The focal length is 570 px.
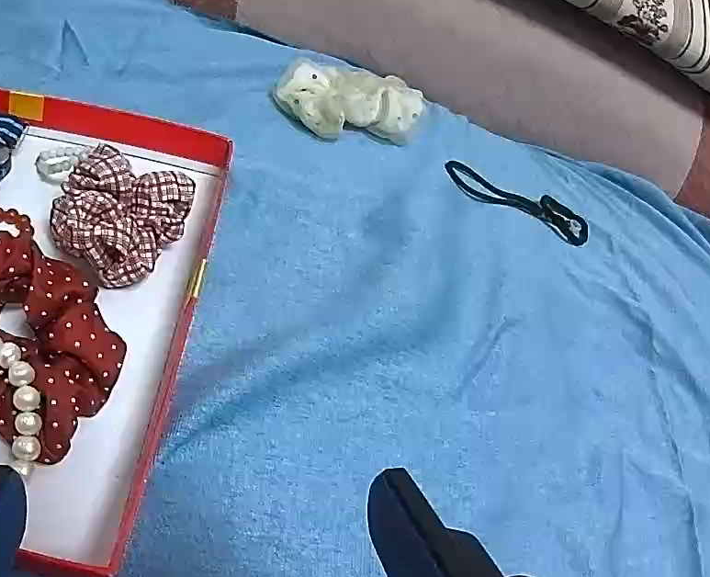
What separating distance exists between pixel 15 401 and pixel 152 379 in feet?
0.215

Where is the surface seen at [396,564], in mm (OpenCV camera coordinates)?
(10, 52, 99)

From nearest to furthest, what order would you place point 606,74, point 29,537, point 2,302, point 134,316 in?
1. point 29,537
2. point 2,302
3. point 134,316
4. point 606,74

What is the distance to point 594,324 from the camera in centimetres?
40.3

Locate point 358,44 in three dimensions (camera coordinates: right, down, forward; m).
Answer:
(0.018, -0.285, 0.624)

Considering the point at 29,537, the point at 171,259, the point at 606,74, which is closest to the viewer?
the point at 29,537

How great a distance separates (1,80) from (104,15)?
0.174 metres

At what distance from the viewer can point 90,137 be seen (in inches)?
12.65

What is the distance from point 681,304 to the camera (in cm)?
48.2

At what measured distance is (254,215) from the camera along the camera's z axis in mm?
338

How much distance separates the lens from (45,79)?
0.371 m

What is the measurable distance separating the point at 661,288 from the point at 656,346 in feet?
0.349

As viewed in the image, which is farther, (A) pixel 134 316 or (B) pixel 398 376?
(B) pixel 398 376

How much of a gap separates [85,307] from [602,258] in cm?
44.0

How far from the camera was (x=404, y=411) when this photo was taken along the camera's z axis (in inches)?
10.83

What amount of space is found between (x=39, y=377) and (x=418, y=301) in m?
0.223

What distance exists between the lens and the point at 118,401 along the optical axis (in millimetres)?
211

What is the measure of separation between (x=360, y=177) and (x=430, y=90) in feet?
0.969

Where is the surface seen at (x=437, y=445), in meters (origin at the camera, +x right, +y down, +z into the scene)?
(0.043, 0.075, 0.268)

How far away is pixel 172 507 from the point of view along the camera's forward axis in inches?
7.57

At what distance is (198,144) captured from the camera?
335 mm

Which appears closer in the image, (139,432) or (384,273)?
(139,432)
